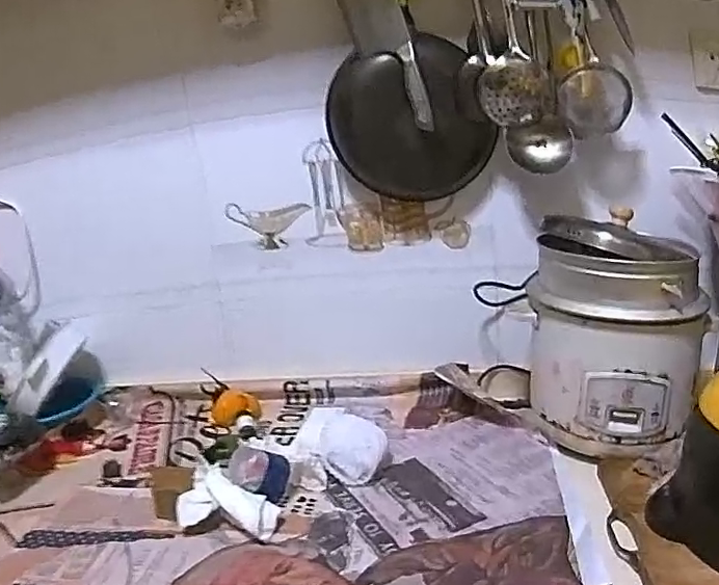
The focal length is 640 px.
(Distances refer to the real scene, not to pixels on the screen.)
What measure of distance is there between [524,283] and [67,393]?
0.772 m

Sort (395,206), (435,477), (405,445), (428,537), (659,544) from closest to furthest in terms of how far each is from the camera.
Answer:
(659,544)
(428,537)
(435,477)
(405,445)
(395,206)

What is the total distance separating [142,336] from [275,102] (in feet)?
1.481

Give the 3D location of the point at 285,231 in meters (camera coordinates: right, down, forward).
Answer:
(-0.112, -0.095, 0.983)

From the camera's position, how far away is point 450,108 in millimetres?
842

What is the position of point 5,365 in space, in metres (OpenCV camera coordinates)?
(-0.543, 0.098, 0.877)

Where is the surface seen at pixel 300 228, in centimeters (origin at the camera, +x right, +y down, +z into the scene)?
(-8.8, -9.9, 98.1)

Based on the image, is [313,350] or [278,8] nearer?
[278,8]

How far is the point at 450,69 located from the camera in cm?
83.0

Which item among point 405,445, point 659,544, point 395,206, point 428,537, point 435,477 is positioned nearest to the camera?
point 659,544

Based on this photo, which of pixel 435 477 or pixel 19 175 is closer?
pixel 435 477

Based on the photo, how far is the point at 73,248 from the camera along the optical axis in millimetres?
1012

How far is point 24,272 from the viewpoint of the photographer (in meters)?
1.025

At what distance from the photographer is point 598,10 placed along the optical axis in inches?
31.09

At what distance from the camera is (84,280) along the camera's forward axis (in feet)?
3.358

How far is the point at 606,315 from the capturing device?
2.340 ft

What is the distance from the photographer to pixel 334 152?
3.107 feet

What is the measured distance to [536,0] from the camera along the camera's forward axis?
0.762m

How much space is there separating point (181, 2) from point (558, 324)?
2.311ft

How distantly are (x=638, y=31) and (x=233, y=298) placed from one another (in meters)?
0.778

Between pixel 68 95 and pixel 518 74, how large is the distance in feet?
2.259

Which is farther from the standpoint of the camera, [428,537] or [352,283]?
[352,283]

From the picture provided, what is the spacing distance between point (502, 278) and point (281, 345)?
0.370 meters
